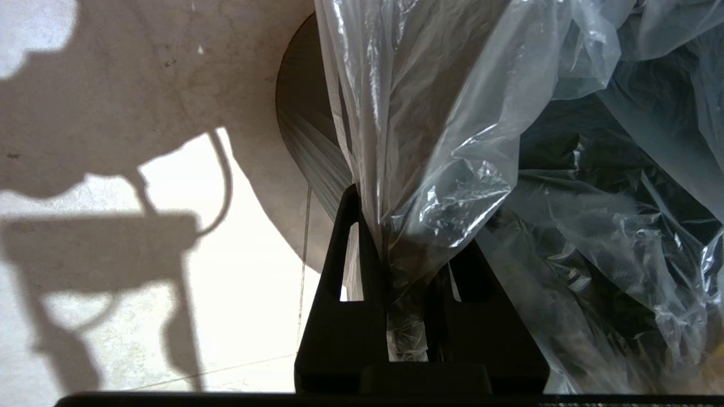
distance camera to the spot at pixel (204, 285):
38 centimeters
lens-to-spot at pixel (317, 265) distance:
43 centimeters
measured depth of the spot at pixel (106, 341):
36 centimeters
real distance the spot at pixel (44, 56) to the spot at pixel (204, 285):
23 centimeters
